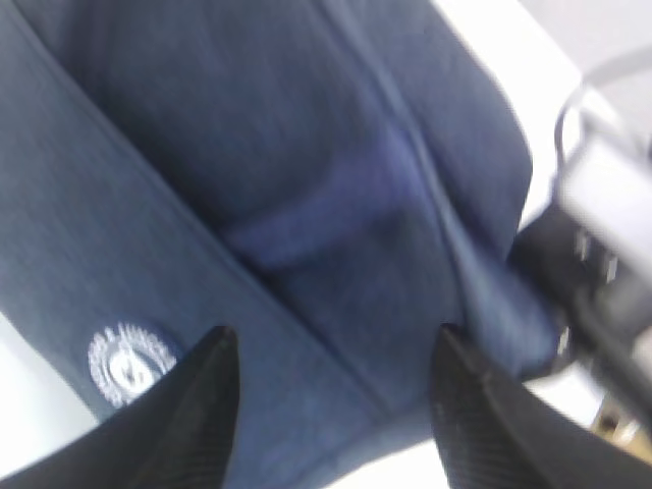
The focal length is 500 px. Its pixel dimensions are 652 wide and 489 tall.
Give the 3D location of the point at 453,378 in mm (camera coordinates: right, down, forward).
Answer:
(25, 30, 100)

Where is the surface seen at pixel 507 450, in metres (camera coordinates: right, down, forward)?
(0.026, 0.032, 0.074)

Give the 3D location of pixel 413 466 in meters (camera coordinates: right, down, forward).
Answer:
(0.051, 0.139, 0.295)

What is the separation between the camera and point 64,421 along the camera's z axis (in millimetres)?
216

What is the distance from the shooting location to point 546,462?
66mm

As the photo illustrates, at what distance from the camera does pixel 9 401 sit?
0.686ft

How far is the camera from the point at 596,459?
0.07 m

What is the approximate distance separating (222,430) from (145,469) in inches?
1.55

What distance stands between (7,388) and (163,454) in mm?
180

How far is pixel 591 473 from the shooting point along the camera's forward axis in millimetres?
63

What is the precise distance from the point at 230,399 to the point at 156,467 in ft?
0.14

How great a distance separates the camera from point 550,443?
0.235ft

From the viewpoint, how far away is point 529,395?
87 mm

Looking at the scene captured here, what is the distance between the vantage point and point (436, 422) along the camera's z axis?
113 millimetres

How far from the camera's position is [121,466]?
0.07 m
